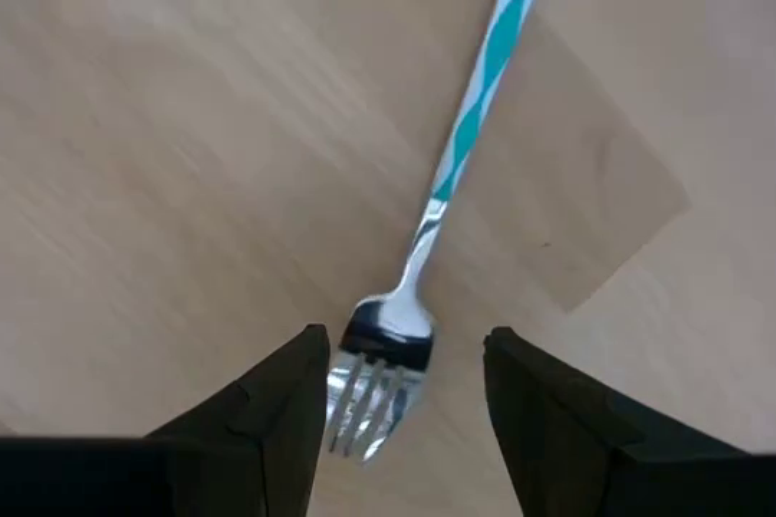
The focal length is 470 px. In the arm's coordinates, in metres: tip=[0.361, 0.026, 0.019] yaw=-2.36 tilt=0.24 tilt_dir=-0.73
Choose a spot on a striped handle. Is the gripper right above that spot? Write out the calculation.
Striped handle: at (499, 28)
Where the gripper would land: (403, 326)
Gap right in the image ≈ 0.024 m
Gap up in the image ≈ 0.078 m
Image right, in the arm's axes = (cos(yaw), sin(yaw)) = (cos(-2.36), sin(-2.36)) = (-0.710, -0.704)
Image up, in the arm's axes = (-sin(yaw), cos(yaw)) = (0.704, -0.710)
Move = gap right × image right + gap up × image up = 0.024 × (-0.710, -0.704) + 0.078 × (0.704, -0.710) = (0.038, -0.072) m
Goal = tip + move = (0.361, 0.026) + (0.038, -0.072) = (0.399, -0.046) m
Length of the move = √(0.038² + (-0.072)²) = 0.081 m
Lined up (within 0.02 m)? 0.081 ≥ 0.02, so no
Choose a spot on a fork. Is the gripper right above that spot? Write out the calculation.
Fork: at (378, 371)
Where the gripper would land: (403, 326)
Gap right in the image ≈ -0.006 m
Gap up in the image ≈ -0.012 m
Image right, in the arm's axes = (cos(yaw), sin(yaw)) = (cos(-2.36), sin(-2.36)) = (-0.710, -0.704)
Image up, in the arm's axes = (-sin(yaw), cos(yaw)) = (0.704, -0.710)
Move = gap right × image right + gap up × image up = -0.006 × (-0.710, -0.704) + (-0.012) × (0.704, -0.710) = (-0.004, 0.013) m
Goal = tip + move = (0.361, 0.026) + (-0.004, 0.013) = (0.357, 0.039) m
Length of the move = √((-0.004)² + 0.013²) = 0.014 m
Lined up (within 0.02 m)? 0.014 < 0.02, so yes
